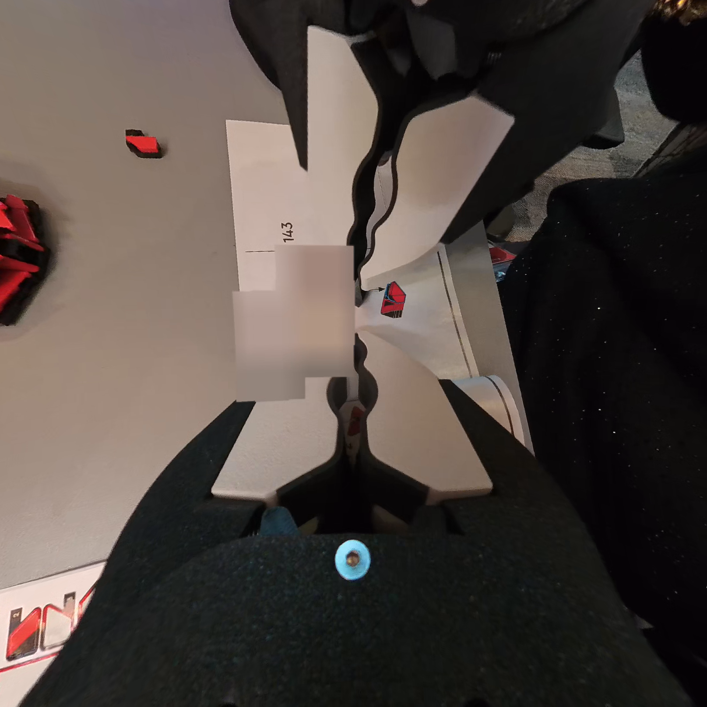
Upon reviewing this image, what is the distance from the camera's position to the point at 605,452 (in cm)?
18.6

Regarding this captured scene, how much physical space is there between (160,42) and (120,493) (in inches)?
10.47

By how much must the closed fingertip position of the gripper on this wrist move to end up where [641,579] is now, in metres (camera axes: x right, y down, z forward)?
(0.177, 0.147, 0.037)

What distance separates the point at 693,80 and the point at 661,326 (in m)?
0.140

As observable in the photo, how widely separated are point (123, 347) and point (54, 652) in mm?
117

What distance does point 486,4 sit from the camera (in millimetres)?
62

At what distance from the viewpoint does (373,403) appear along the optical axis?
96 millimetres

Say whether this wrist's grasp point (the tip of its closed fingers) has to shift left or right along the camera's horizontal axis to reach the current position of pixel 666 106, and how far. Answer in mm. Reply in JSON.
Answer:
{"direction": "right", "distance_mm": 201}

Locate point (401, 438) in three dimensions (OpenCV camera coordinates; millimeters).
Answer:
(12, 22, 76)

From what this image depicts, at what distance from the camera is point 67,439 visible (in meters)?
0.128

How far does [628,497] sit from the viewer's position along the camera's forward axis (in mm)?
178

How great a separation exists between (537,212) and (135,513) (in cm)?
151.1

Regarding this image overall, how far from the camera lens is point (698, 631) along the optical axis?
0.556ft

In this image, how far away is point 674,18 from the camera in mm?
146

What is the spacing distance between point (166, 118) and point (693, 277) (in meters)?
0.327

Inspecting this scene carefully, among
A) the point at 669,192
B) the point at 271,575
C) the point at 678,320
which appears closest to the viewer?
the point at 271,575

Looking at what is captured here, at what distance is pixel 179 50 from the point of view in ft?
0.623

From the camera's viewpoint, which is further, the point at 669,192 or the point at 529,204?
the point at 529,204

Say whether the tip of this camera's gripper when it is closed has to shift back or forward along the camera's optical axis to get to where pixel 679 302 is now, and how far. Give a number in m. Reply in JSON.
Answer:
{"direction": "forward", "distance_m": 0.034}

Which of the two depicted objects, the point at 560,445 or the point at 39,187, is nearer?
the point at 39,187

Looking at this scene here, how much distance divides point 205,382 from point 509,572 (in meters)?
0.138

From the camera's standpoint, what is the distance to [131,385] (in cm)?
13.8

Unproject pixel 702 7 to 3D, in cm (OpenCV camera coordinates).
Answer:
(12.3, -12.2, 10.4)

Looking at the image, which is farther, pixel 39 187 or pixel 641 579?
pixel 641 579

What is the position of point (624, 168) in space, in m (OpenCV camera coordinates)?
(1.245, -0.853, 1.364)

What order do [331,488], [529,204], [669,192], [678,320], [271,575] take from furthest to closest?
[529,204] → [669,192] → [678,320] → [331,488] → [271,575]

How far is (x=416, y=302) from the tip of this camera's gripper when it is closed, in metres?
0.054
